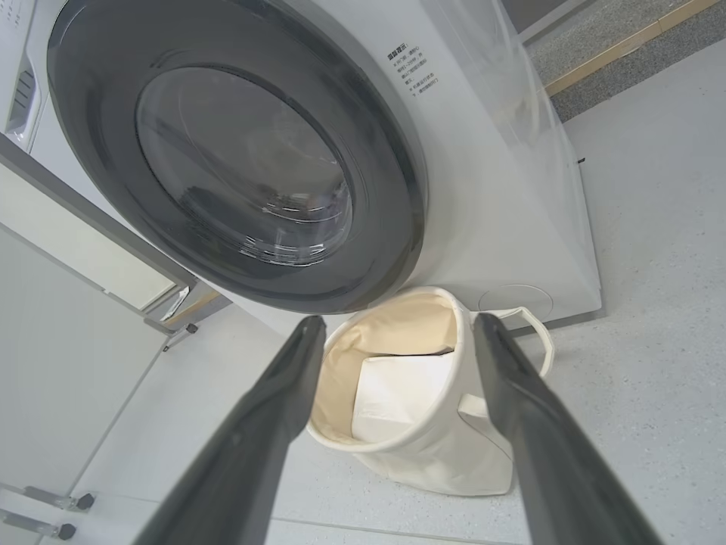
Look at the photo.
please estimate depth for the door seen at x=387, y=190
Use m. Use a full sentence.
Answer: The z-distance from the camera to the door seen at x=387, y=190 is 0.424 m.
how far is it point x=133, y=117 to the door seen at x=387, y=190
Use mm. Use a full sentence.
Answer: Between point x=133, y=117 and the door seen at x=387, y=190, the distance is 356 mm.
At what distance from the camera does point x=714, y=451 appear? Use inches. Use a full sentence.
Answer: Point x=714, y=451 is at a depth of 13.8 in.
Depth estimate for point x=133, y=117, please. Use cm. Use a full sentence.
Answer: The camera sees point x=133, y=117 at a depth of 50.7 cm.
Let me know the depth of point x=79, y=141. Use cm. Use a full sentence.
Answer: Along the camera's viewing axis, point x=79, y=141 is 53.4 cm out.
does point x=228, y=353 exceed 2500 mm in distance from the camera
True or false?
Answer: False
